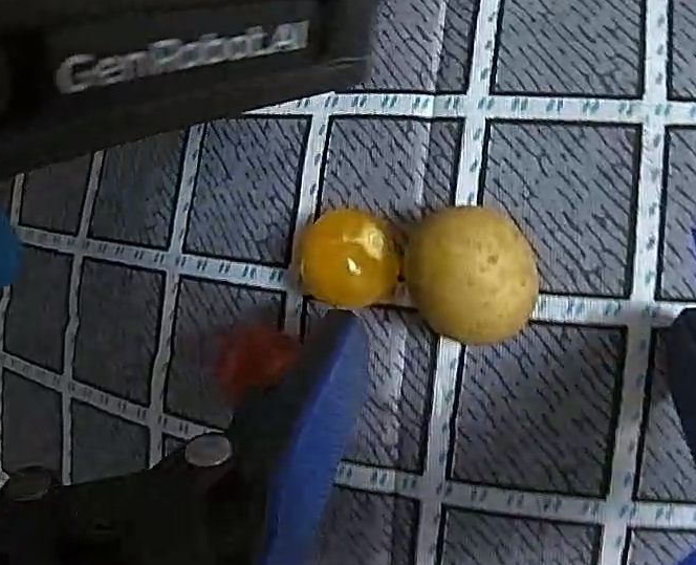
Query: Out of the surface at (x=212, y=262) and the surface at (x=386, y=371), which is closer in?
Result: The surface at (x=386, y=371)
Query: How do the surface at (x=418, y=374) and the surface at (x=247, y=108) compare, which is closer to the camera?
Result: The surface at (x=247, y=108)
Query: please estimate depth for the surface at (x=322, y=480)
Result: About 9.5 cm
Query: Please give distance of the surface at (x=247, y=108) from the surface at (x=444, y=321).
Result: About 5.9 cm
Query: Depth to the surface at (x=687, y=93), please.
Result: About 11.7 cm
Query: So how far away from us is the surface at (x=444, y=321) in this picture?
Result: About 12.0 cm
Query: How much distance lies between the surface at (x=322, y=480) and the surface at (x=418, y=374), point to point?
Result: About 4.9 cm
